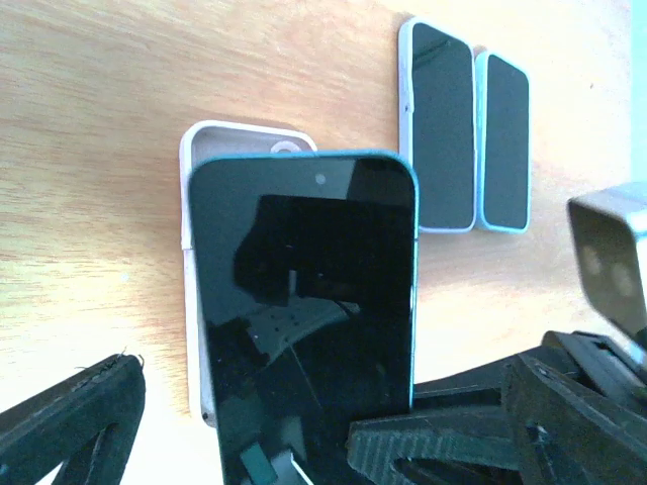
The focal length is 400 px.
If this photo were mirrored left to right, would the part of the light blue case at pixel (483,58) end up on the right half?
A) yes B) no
B) no
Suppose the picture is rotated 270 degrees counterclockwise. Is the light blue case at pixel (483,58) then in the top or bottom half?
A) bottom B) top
A) bottom
